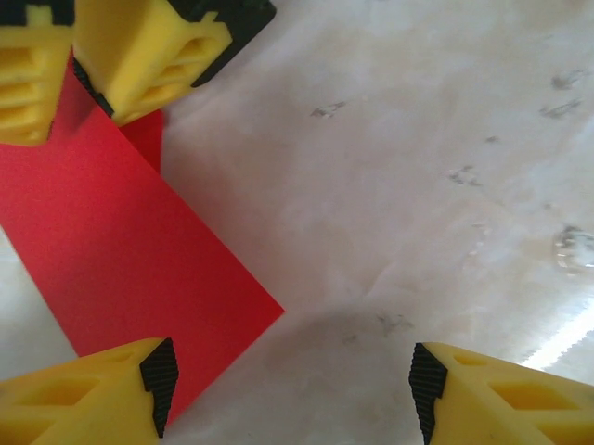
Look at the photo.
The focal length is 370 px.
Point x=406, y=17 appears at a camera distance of 14 centimetres.
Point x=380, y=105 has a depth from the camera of 14 centimetres.
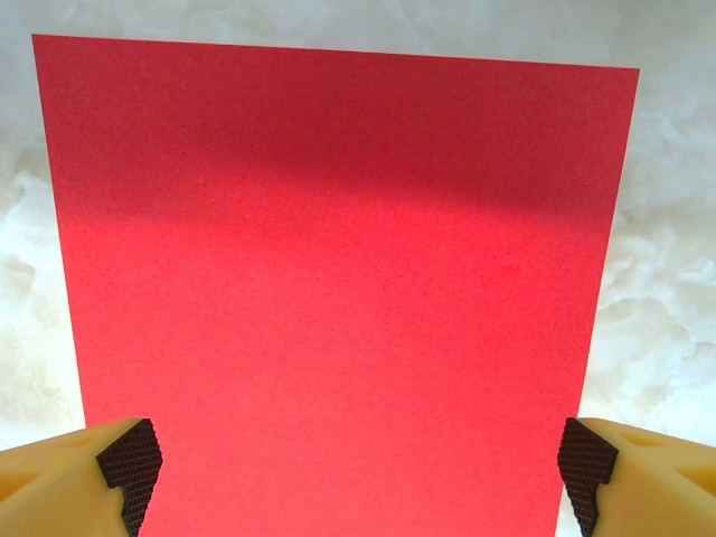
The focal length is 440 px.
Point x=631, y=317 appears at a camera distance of 17 centimetres.
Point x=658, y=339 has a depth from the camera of 17 centimetres.
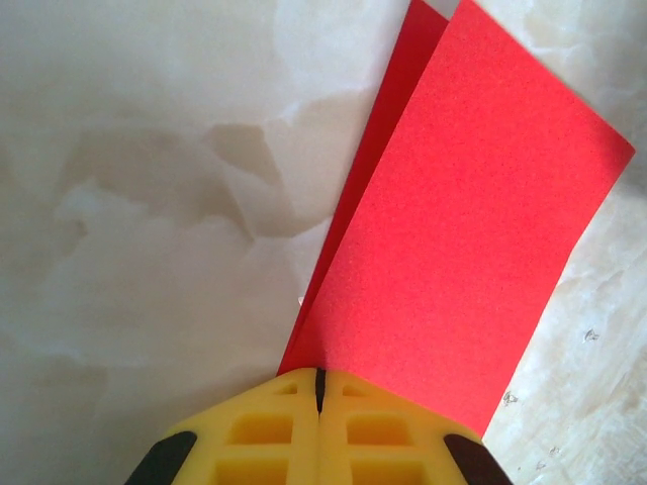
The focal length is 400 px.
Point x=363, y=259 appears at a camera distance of 9 centimetres.
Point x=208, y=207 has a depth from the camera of 7 centimetres.
